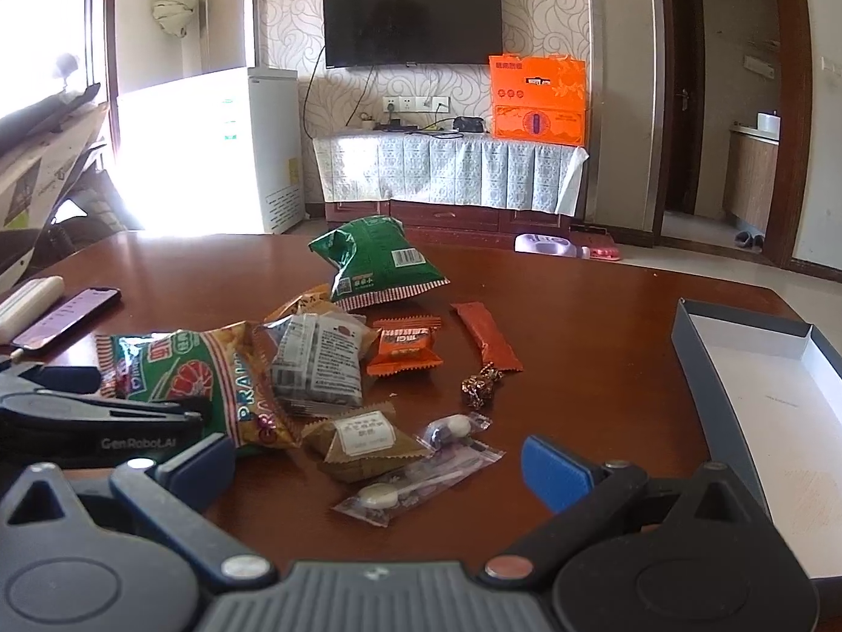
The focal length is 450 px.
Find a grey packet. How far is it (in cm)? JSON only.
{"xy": [317, 362], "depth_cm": 31.4}
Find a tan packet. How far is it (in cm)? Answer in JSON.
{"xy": [366, 441], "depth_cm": 24.5}
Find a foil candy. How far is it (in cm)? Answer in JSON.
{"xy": [481, 386], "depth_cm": 30.9}
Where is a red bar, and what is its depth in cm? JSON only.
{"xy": [487, 335], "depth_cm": 37.2}
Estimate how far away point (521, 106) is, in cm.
168.0
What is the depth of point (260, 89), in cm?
183.1
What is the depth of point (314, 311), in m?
0.370
